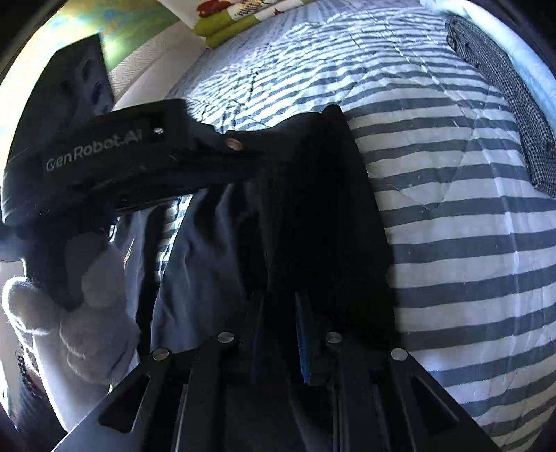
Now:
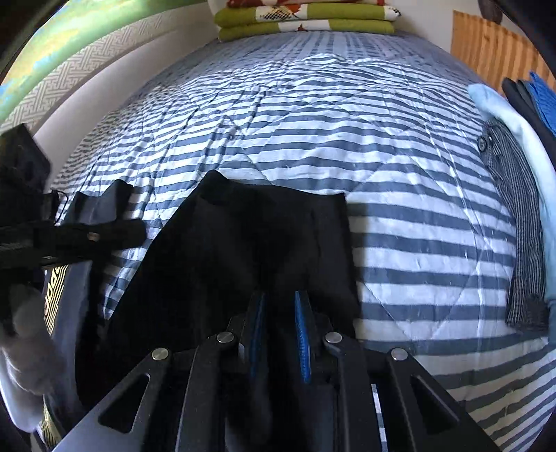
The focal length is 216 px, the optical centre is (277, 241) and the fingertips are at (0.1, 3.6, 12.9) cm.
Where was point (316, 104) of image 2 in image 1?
[297, 63]
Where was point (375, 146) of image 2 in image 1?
[348, 73]
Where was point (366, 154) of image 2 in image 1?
[341, 81]
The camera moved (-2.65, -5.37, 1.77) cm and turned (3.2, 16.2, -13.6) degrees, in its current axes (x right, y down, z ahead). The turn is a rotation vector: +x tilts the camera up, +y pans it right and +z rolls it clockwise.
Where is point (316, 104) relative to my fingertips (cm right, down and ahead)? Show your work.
In image 1: (297, 63)
Lens distortion: too large to triangulate
Estimated depth: about 20.1 cm
Right of the camera: about 4.3 cm
Down from the camera: about -15.3 cm
From the fingertips = (right, down, depth) - fingertips = (4.3, -15.3, 20.1) - (0.1, 3.6, 12.9) = (4.2, -18.9, 7.2) cm
Between the fingers? no
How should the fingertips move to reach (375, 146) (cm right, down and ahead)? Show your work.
In image 1: (348, 73)
Lens distortion: too large to triangulate
Estimated depth: about 15.5 cm
Right of the camera: about 8.2 cm
Down from the camera: about -8.0 cm
From the fingertips = (right, down, depth) - fingertips = (8.2, -8.0, 15.5) - (0.1, 3.6, 12.9) = (8.1, -11.6, 2.6) cm
Between the fingers? no
